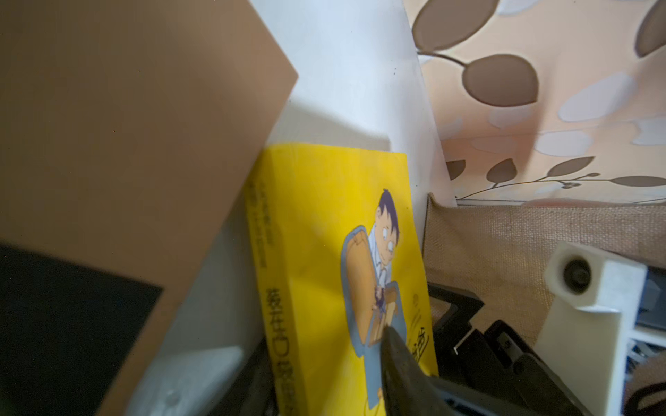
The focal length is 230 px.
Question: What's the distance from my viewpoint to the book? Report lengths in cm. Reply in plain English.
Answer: It's 9.2 cm away.

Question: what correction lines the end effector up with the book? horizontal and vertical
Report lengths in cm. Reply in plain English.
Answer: 0.2 cm right and 3.2 cm up.

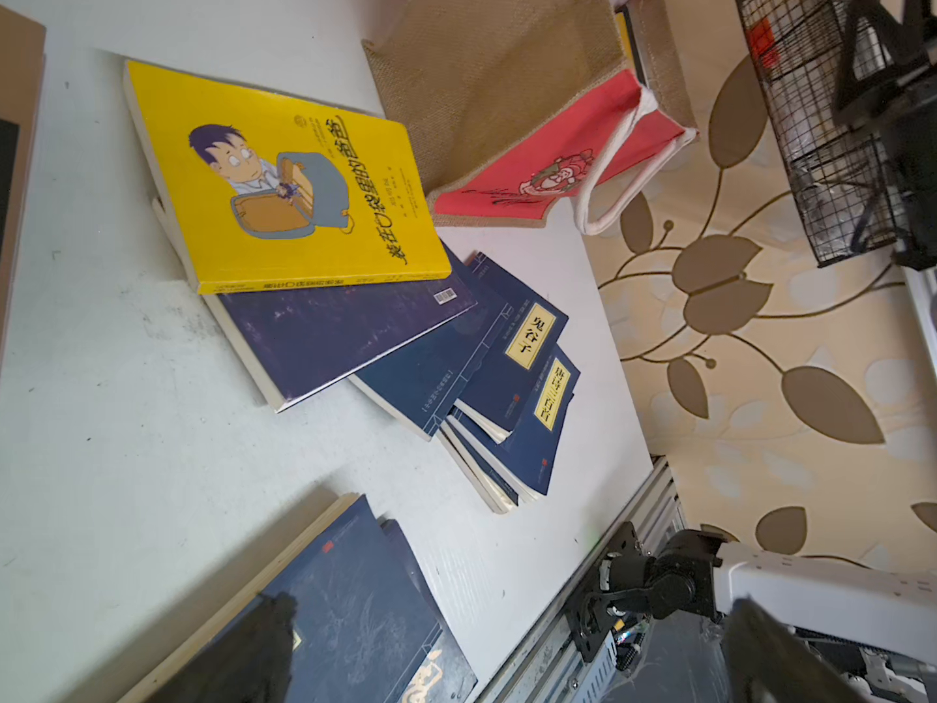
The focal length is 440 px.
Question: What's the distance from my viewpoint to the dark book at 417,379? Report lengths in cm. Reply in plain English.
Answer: It's 37.3 cm away.

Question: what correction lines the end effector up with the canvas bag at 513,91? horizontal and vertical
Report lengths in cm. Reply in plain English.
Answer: 0.4 cm right and 12.3 cm up.

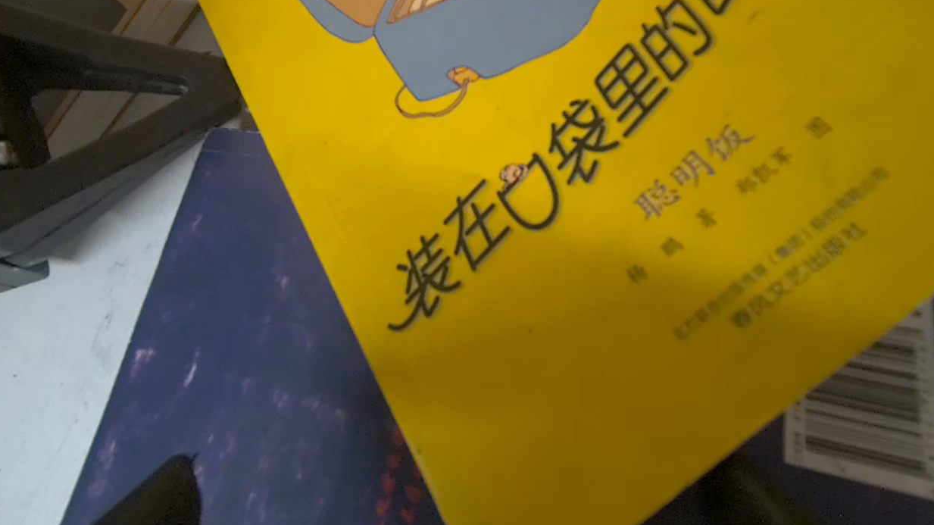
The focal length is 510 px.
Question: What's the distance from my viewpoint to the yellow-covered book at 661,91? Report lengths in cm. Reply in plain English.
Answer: It's 11.2 cm away.

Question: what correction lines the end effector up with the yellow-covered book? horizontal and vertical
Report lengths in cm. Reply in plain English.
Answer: 4.7 cm right and 5.7 cm up.

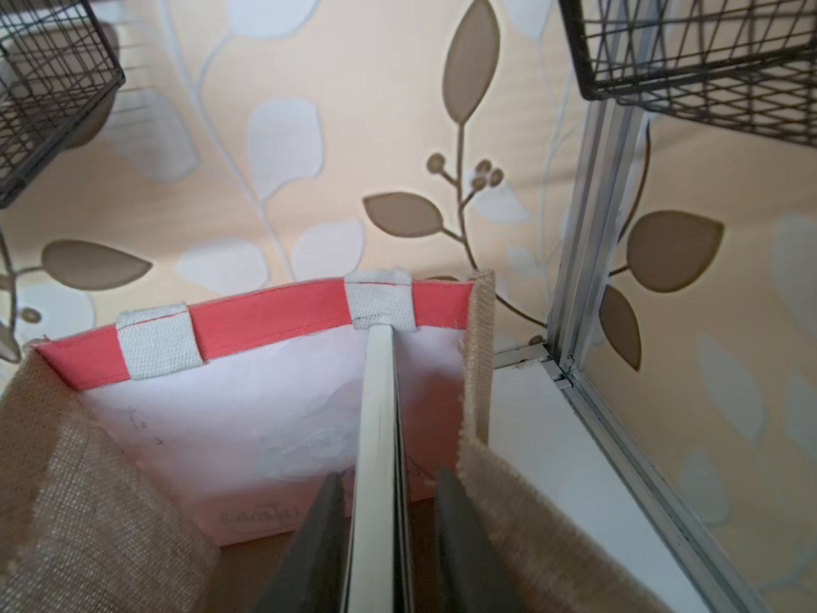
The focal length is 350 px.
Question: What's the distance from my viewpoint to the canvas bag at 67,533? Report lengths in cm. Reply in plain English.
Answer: It's 19.0 cm away.

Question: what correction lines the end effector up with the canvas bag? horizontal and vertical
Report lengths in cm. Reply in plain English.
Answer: 17.1 cm left and 10.5 cm down.

